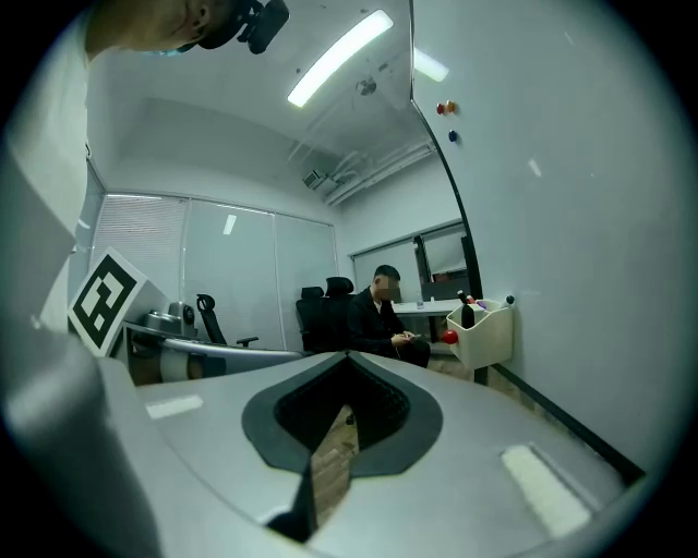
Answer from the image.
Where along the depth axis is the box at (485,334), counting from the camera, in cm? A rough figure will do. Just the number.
23
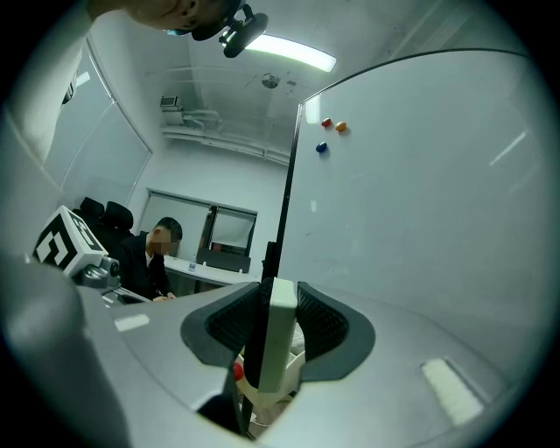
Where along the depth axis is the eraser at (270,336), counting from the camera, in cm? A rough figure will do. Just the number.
8
